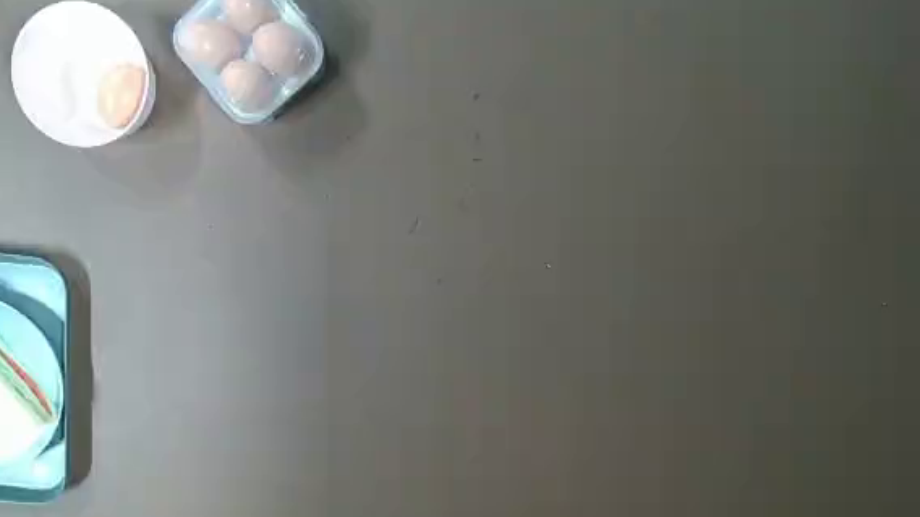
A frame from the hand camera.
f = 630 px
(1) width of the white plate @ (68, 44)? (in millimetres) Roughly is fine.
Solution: 119 mm
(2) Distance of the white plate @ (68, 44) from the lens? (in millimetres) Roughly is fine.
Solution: 553 mm
